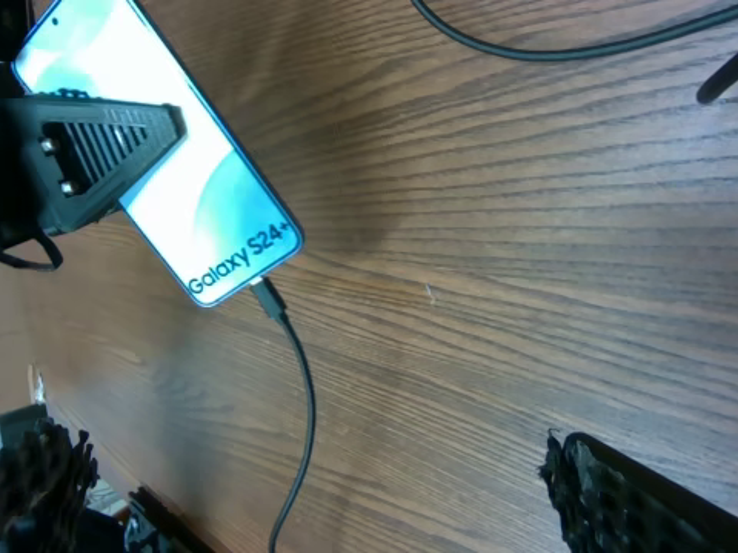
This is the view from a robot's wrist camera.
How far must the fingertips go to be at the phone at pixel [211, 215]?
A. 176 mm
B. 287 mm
A.
